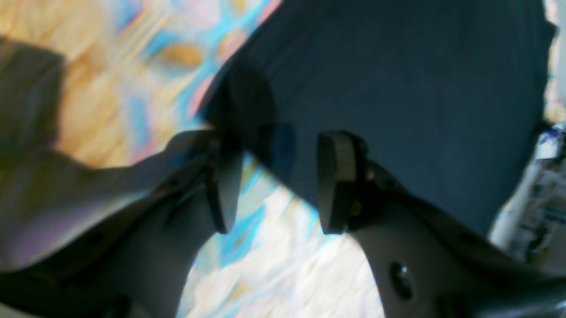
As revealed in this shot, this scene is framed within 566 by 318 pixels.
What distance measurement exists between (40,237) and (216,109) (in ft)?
0.24

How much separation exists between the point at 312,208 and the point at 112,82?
115 millimetres

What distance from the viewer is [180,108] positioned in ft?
0.30

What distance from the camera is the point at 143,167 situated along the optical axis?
90mm

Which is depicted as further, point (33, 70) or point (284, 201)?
point (284, 201)

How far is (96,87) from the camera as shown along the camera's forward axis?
7.7cm

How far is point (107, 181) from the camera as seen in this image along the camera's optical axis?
0.09 metres

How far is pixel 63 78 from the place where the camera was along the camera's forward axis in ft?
0.24

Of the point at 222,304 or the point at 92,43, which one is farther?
the point at 222,304

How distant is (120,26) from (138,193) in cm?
5.8

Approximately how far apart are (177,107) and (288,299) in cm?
13.6

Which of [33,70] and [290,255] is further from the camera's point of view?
[290,255]

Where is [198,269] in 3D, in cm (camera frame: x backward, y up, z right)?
(-11.5, -5.2, -4.2)

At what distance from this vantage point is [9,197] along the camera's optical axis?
7.2cm

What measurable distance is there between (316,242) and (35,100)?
0.484 ft

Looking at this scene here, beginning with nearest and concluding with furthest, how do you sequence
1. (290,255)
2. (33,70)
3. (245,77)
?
(33,70) < (245,77) < (290,255)

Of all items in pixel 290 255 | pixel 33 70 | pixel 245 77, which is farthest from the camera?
pixel 290 255

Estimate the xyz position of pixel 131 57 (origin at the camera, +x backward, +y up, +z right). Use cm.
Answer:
(-8.0, 3.5, -5.2)

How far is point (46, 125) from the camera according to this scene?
2.86 inches

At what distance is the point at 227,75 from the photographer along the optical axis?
0.10 metres

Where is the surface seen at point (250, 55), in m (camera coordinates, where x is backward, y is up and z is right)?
(-0.103, 0.045, -0.016)

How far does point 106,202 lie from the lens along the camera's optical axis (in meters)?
0.09

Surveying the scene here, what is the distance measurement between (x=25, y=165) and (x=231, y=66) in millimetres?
75
